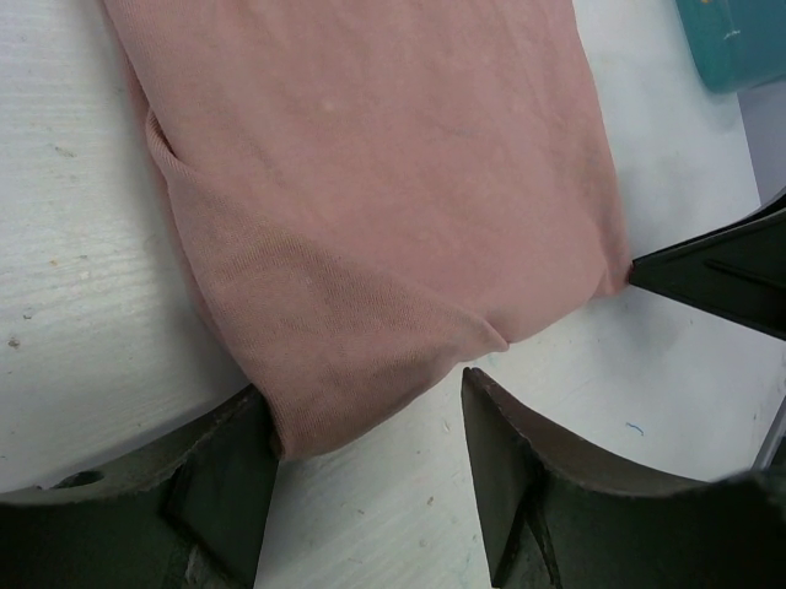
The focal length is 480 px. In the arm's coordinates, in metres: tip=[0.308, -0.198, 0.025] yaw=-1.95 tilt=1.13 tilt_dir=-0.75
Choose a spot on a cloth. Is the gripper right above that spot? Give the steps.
Cloth: pixel (391, 195)
Spot straight below the gripper: (374, 377)
Offset right in the image ~ 0.015 m
Offset up in the image ~ 0.065 m
Image right, in the arm's axes = (cos(yaw), sin(yaw)) = (cos(-1.95), sin(-1.95)) = (-0.370, -0.929)
Image up, in the arm's axes = (-sin(yaw), cos(yaw)) = (0.929, -0.370)
Move = offset right * image right + offset up * image up = 0.015 * (-0.370, -0.929) + 0.065 * (0.929, -0.370) = (0.055, -0.038) m
New position = tip + move = (0.308, -0.198) + (0.055, -0.038) = (0.363, -0.236) m
Length of the move = sqrt(0.055**2 + (-0.038)**2) = 0.067 m
Lined up (within 0.02 m)? 0.067 >= 0.02, so no
